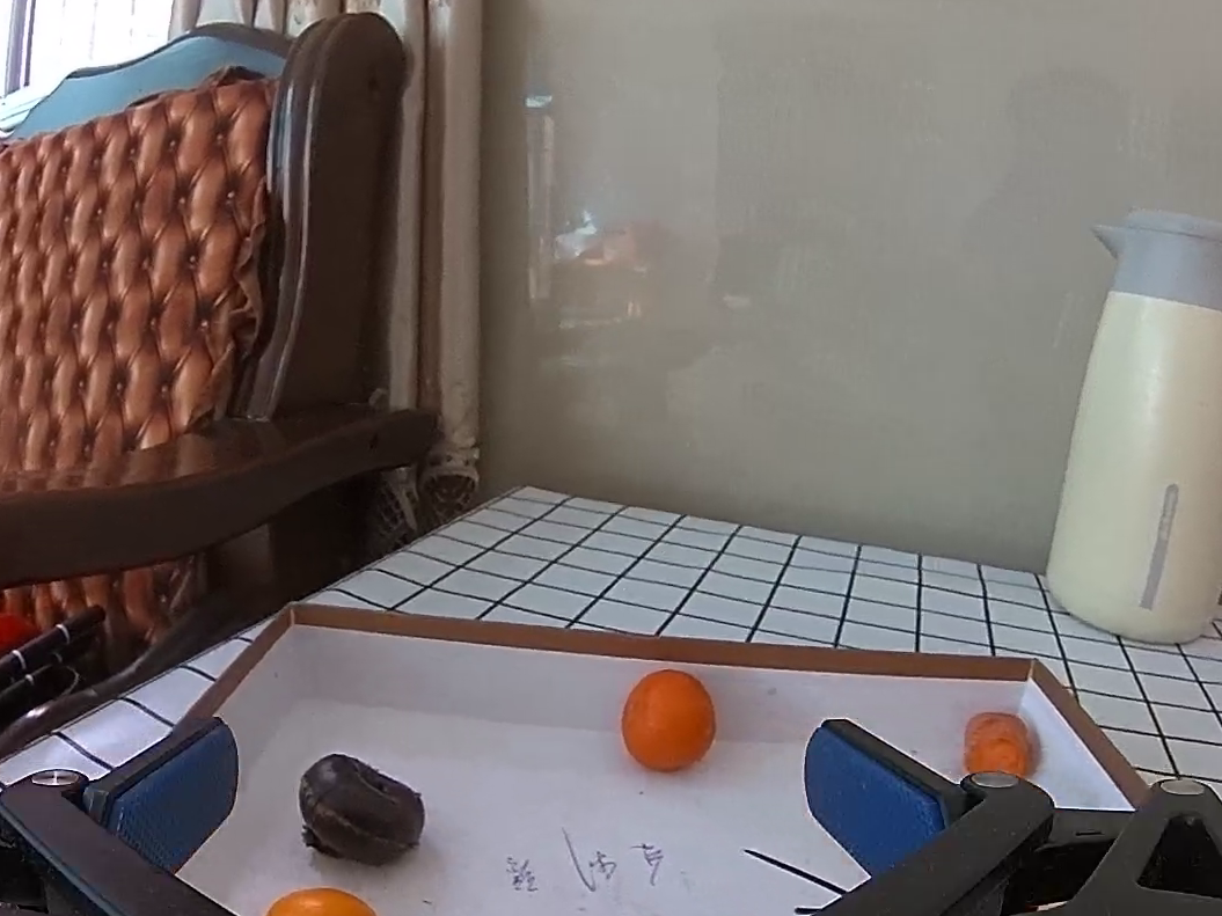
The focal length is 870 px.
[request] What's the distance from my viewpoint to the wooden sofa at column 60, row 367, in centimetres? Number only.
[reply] 68.3
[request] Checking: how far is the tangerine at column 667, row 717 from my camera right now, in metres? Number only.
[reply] 0.322
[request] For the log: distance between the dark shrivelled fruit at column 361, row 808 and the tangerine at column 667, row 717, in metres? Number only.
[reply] 0.123
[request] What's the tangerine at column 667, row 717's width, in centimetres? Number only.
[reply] 3.8
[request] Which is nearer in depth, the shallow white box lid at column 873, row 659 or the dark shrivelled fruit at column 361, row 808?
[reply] dark shrivelled fruit
